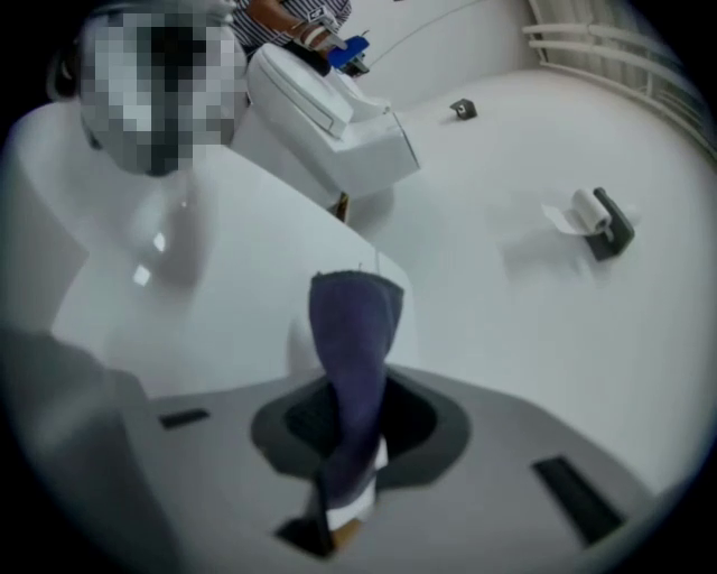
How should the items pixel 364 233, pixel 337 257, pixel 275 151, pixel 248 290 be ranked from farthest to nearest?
pixel 364 233
pixel 275 151
pixel 337 257
pixel 248 290

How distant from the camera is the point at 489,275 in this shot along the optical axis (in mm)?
404

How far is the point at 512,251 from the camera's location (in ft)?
1.253

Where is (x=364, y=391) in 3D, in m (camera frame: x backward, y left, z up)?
(-0.075, -0.002, -0.053)

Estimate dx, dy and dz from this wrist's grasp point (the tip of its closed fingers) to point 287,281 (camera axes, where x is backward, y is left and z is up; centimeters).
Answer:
(-4.1, 6.0, 5.4)

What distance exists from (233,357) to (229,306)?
0.036 meters

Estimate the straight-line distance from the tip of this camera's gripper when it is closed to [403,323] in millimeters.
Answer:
217

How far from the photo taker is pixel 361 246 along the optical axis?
0.858 ft

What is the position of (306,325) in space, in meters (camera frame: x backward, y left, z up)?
(-0.152, 0.051, -0.040)

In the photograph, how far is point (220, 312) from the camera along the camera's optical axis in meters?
0.098

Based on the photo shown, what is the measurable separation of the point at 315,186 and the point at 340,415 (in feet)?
2.695

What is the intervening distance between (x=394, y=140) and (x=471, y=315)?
58.5cm

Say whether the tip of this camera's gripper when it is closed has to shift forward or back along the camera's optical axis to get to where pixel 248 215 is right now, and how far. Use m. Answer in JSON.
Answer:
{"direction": "forward", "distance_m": 0.022}

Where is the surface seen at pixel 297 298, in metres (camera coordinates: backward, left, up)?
(-0.152, 0.059, -0.015)

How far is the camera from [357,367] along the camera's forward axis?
8.0 centimetres

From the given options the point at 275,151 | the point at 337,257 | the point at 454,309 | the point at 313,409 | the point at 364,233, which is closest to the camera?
the point at 313,409

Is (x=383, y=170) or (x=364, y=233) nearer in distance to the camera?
(x=383, y=170)

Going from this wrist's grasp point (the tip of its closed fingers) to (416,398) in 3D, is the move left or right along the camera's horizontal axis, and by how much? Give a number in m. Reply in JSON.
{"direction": "right", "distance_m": 0.031}

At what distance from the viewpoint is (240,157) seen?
126mm

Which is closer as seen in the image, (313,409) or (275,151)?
(313,409)

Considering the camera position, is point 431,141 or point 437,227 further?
point 431,141

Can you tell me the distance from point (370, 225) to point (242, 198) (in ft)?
2.458

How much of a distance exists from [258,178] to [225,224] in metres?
0.066

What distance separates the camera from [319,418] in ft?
0.213

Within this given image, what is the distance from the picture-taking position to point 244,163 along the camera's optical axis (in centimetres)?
13.0

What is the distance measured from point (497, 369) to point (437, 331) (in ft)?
0.592

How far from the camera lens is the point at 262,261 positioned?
132 mm
